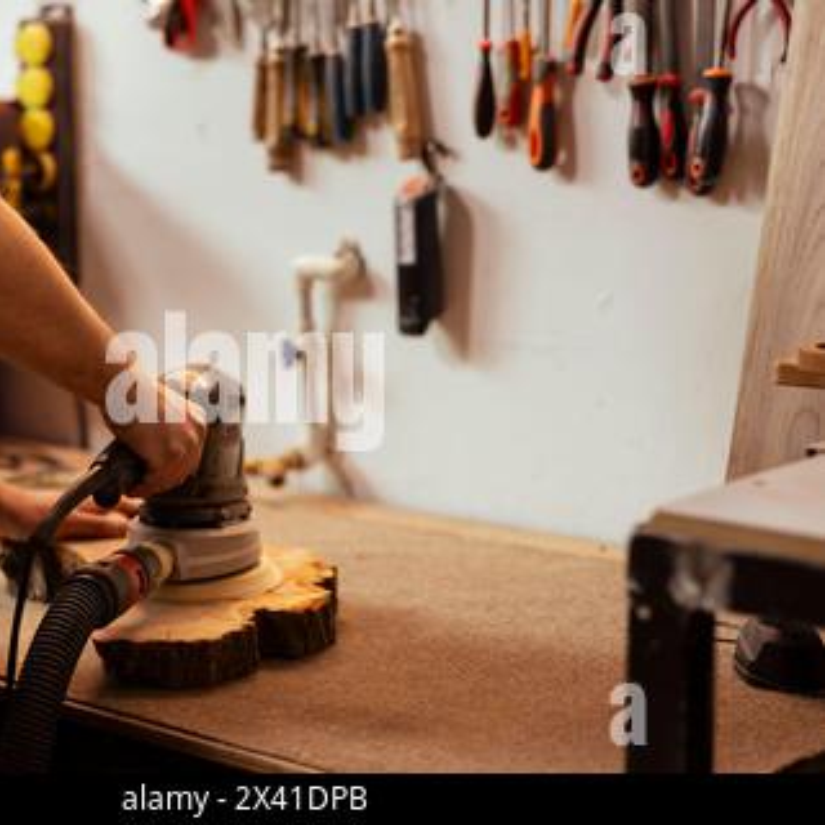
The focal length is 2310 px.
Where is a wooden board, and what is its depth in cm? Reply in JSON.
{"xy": [225, 630], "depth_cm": 245.3}
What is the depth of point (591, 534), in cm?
306.9
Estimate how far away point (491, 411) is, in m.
3.153
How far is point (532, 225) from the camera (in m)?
3.039
